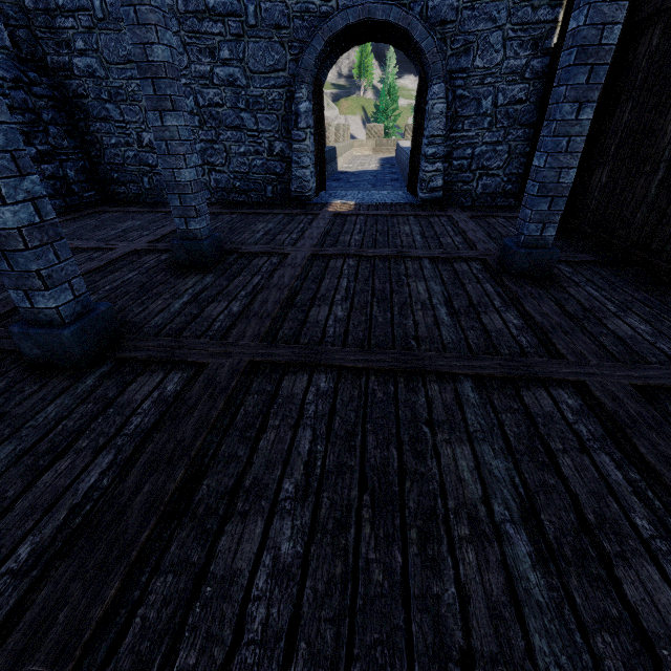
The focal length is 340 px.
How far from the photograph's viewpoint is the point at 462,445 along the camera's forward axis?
6.95ft

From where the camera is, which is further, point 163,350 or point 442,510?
point 163,350

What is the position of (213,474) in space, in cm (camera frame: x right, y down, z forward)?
(-71, 81, 196)

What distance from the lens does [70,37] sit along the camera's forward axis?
309 inches

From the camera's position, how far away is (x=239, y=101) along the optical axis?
26.6 ft

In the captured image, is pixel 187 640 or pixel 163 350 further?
pixel 163 350

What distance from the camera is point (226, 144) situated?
8633mm

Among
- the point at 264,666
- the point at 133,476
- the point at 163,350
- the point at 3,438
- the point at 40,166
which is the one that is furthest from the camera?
the point at 40,166

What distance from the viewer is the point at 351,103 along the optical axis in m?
77.3

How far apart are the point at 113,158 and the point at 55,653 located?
11.1 m

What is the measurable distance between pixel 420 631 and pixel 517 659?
1.16 ft

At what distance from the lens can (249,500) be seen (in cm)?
182

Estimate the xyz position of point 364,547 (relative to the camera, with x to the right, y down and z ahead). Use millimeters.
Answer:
(138, 1015, 1604)

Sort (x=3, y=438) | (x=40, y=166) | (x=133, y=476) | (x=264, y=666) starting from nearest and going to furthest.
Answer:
(x=264, y=666)
(x=133, y=476)
(x=3, y=438)
(x=40, y=166)

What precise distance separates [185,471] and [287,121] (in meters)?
8.70

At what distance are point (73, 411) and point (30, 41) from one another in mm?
10467

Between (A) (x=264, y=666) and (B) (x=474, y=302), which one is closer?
(A) (x=264, y=666)

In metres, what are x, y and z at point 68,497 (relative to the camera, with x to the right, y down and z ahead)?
(-1.47, 0.89, 1.84)

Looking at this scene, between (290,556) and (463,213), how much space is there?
7.91 metres

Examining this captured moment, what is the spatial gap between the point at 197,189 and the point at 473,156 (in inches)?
266

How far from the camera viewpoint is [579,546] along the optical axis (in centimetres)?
160

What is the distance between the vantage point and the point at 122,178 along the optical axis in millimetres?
9398

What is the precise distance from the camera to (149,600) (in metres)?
1.44
